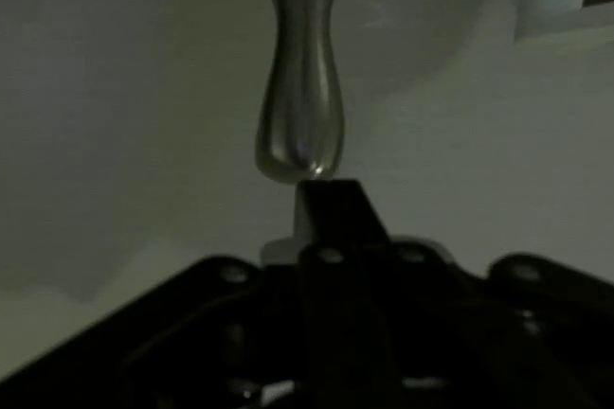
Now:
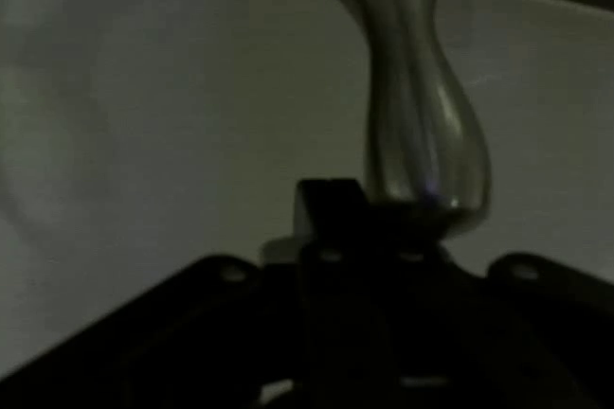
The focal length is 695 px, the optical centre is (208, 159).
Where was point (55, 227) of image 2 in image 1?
[1, 116]
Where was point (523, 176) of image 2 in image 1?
[398, 107]
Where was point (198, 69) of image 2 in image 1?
out of view
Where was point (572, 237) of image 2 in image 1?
[428, 159]
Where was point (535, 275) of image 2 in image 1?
on the gripper
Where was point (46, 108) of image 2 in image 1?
out of view
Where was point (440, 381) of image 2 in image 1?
on the gripper
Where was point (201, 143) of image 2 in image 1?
[134, 54]
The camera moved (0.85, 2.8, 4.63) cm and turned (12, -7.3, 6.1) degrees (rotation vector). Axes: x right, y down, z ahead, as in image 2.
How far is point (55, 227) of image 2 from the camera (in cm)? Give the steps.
In image 1: (1, 116)
Lens distortion: small
With the camera's turn undone = (1, 116) rotated by (-12, 7.3, -6.1) degrees = (97, 279)
Shift in y = 279 - 227 = 52 px
Pixels from centre = 279 - 159 = 120 px
Depth = (focal length * move down - pixels from centre * move ahead) / shift = (695 * 2.8 - 120 * 4.63) / 52 = (1946 - 555.6) / 52 = 1390.4 / 52 = 26.7 cm
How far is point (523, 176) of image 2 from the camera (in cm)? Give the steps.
In image 1: (398, 107)
Lens distortion: small
With the camera's turn undone = (398, 107) rotated by (-12, 7.3, -6.1) degrees = (499, 228)
Shift in y = 228 - 176 = 52 px
Pixels from centre = 228 - 159 = 69 px
Depth = (focal length * move down - pixels from centre * move ahead) / shift = (695 * 2.8 - 69 * 4.63) / 52 = (1946 - 319.47) / 52 = 1626.53 / 52 = 31.3 cm
